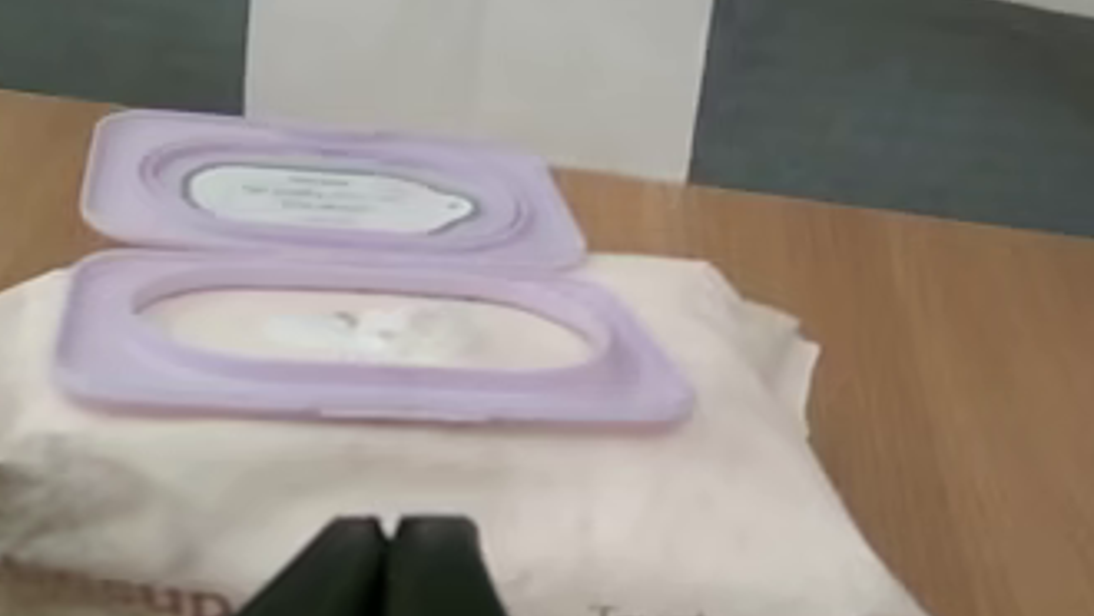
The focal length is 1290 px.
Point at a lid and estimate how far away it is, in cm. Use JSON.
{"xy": [170, 177], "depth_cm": 29.1}
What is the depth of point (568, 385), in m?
0.231
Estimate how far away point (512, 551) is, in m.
0.211
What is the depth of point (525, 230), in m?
0.287
